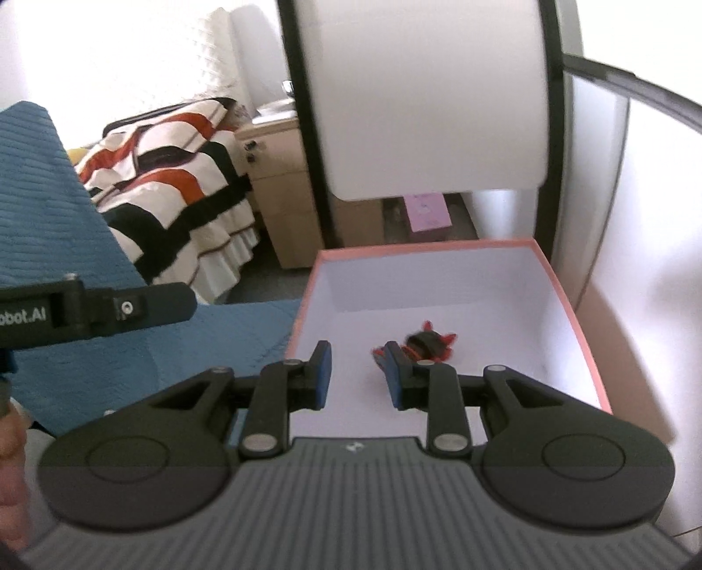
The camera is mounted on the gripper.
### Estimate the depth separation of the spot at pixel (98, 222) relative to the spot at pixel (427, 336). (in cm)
6.1 cm

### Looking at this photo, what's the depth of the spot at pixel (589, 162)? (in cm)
30.0 cm

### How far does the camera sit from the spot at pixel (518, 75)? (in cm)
30.5 cm

